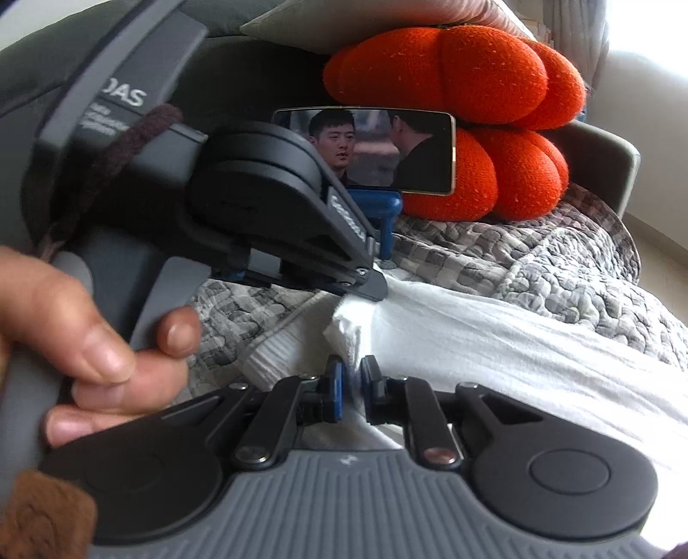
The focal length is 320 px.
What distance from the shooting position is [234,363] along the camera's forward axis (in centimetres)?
19.1

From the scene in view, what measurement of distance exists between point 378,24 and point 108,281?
40.2cm

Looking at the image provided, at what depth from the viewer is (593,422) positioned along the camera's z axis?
11.4cm

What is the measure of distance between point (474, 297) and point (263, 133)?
0.168 m

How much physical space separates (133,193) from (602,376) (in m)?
0.227

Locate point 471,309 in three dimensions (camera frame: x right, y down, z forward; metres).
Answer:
(0.076, 0.014, 0.181)

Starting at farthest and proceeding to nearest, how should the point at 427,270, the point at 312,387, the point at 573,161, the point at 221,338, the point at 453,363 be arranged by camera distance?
the point at 573,161
the point at 427,270
the point at 221,338
the point at 453,363
the point at 312,387

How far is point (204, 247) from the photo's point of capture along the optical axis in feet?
0.339

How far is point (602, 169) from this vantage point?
1.178 ft

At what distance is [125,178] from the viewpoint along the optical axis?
0.067 m

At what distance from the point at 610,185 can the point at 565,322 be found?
368mm

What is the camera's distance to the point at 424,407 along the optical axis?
0.254 feet

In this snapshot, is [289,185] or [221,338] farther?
[221,338]

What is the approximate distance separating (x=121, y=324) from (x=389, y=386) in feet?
0.297

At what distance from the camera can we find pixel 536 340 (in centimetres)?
15.7

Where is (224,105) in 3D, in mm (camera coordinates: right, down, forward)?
(-201, -298, 443)

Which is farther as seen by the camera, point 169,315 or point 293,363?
point 293,363

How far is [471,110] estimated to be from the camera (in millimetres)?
283

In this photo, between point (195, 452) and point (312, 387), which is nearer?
point (195, 452)

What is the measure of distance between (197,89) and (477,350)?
0.545 meters

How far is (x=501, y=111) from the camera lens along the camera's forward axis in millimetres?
270

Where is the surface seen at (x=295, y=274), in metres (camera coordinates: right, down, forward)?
(-0.027, -0.006, 0.175)

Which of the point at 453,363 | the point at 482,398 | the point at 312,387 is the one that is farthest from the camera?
the point at 453,363
